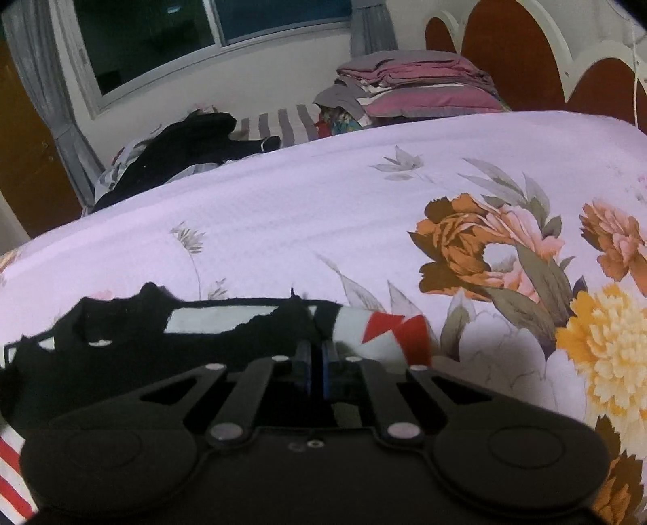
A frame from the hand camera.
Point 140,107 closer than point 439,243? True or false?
false

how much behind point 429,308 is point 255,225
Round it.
~9 centimetres

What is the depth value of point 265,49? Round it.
~127 centimetres

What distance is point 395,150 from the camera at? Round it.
~31 centimetres

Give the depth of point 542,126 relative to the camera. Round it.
~30 centimetres

